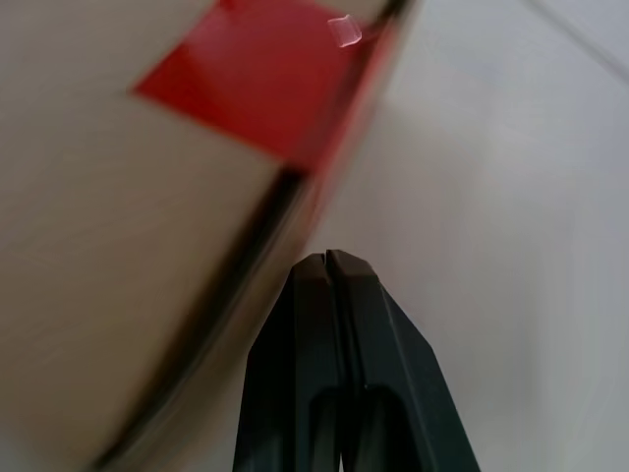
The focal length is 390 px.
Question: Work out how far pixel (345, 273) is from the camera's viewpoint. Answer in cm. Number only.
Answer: 7.5

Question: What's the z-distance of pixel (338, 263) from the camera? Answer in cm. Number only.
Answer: 8.1

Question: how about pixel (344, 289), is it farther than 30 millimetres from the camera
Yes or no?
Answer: Yes.

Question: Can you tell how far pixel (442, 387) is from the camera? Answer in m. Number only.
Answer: 0.060

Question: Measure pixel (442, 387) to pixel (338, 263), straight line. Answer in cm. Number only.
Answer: 3.1

